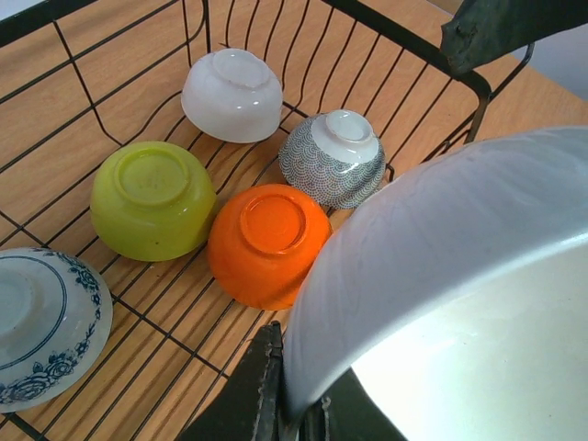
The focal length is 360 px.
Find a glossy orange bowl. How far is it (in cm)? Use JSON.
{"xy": [270, 231], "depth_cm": 28.5}
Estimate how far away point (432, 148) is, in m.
0.483
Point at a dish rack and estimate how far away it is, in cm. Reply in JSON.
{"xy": [95, 71], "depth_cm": 42.8}
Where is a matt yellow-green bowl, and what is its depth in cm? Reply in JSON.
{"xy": [153, 197], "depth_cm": 28.9}
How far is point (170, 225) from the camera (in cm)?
29.3
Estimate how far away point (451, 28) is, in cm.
10.1
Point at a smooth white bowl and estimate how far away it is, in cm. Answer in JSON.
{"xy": [447, 293], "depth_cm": 5.8}
